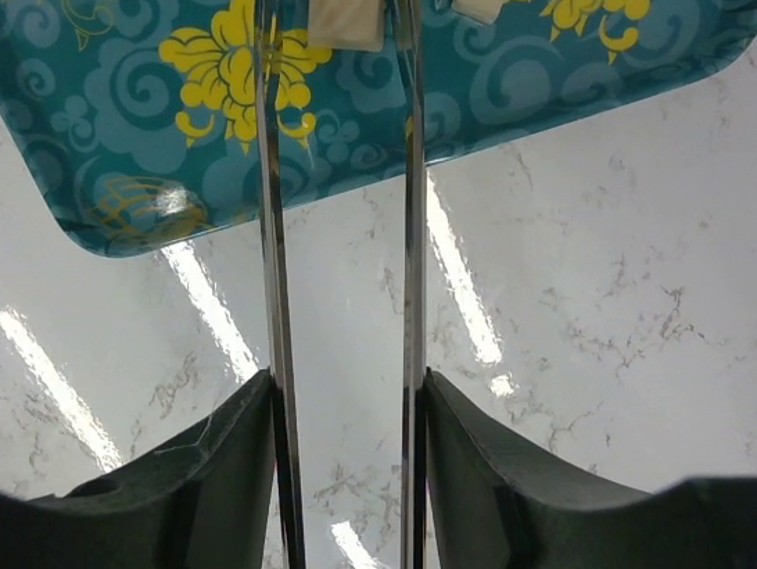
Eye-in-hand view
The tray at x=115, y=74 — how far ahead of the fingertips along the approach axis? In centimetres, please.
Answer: 11.6 cm.
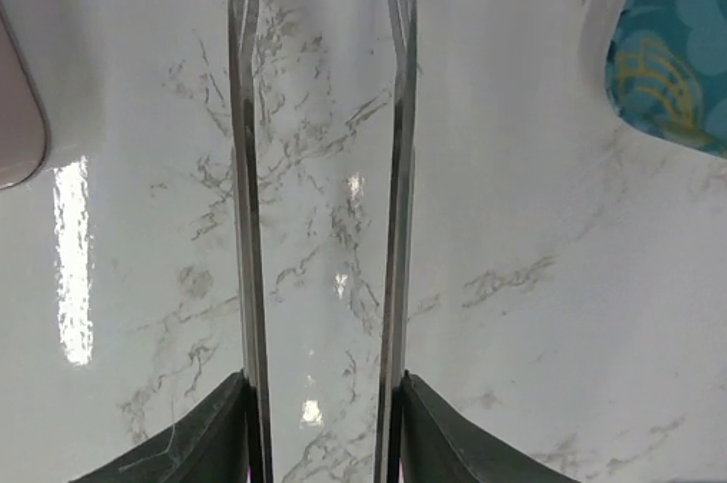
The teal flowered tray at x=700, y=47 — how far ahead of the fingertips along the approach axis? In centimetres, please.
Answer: 11.4 cm.
